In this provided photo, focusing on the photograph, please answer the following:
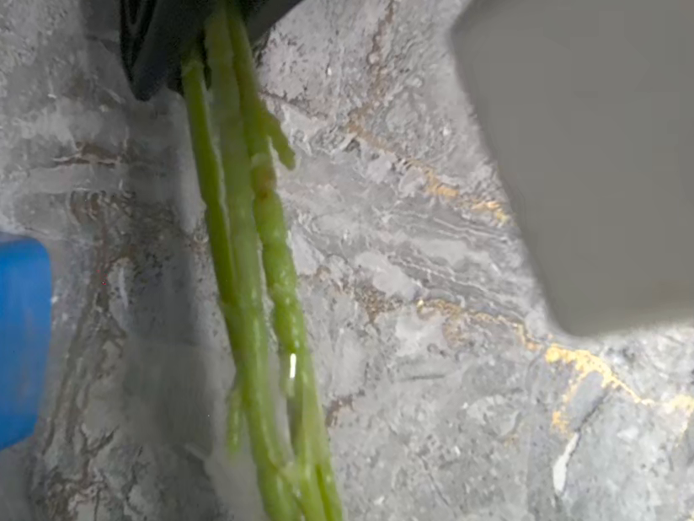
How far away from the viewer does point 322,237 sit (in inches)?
5.80

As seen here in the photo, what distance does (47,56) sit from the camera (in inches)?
5.49

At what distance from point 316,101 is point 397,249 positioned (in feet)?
0.136

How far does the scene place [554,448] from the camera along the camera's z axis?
155 mm

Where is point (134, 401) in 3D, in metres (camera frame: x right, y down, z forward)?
(-0.057, 0.035, 0.148)

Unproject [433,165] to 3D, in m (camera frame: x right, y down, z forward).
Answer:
(0.021, -0.023, 0.147)

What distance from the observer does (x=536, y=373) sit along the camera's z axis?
0.502ft

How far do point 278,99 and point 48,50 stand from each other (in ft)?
0.205

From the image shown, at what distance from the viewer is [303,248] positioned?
14.7cm

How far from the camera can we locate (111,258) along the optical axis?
0.144 meters

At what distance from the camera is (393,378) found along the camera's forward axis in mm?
151

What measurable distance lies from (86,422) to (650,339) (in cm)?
14.8

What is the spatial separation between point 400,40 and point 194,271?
7.7 centimetres

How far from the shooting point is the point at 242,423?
150 mm

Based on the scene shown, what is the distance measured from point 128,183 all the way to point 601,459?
0.139 m

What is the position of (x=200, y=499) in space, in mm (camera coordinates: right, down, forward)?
(-40, 59, 151)

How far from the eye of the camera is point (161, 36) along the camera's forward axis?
0.109 metres

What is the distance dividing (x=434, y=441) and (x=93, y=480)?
0.091 meters
